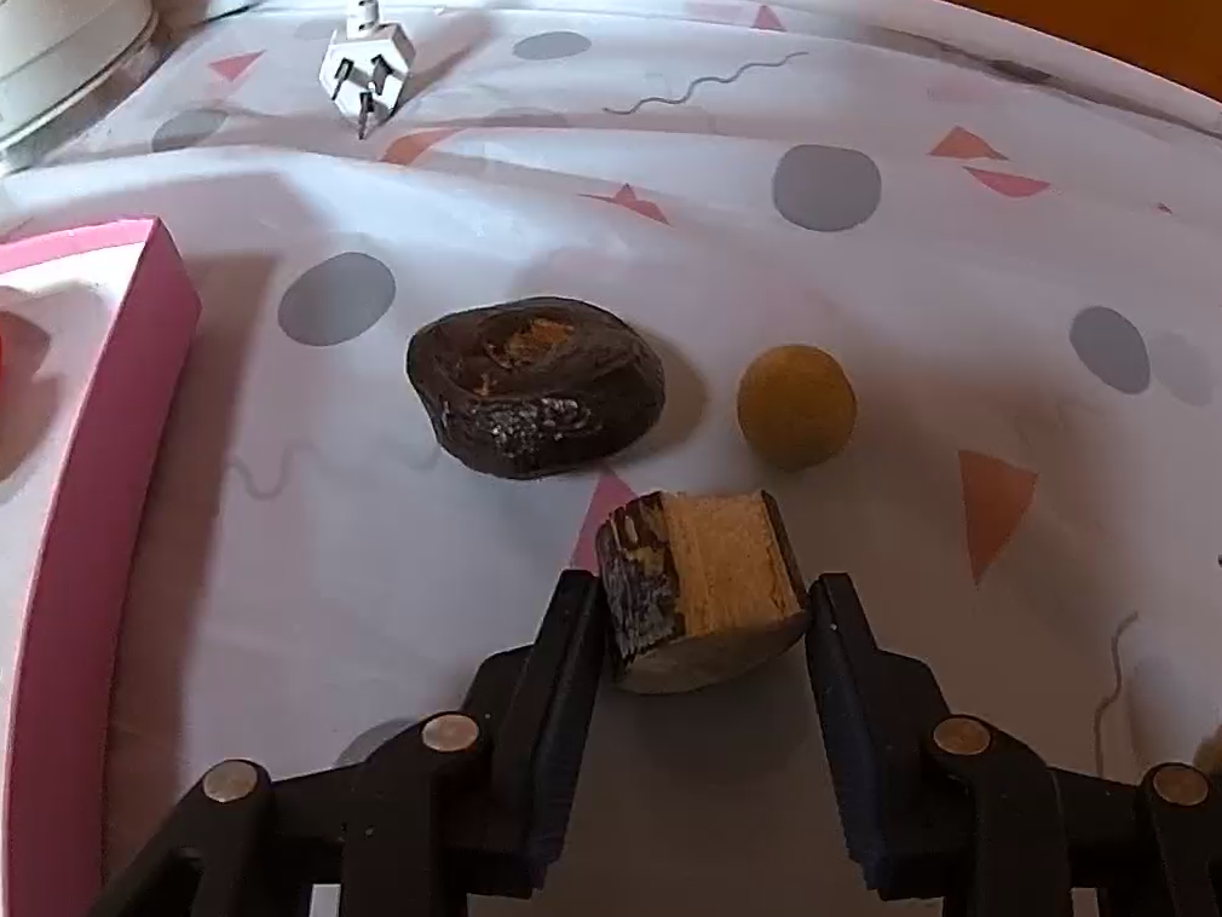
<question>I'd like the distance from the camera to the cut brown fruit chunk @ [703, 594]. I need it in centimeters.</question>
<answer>10.4 cm</answer>
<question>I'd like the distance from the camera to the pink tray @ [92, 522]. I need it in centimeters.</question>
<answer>9.9 cm</answer>
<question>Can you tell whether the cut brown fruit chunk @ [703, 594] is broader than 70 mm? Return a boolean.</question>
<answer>false</answer>
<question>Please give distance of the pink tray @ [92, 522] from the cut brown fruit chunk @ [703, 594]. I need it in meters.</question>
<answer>0.110 m</answer>
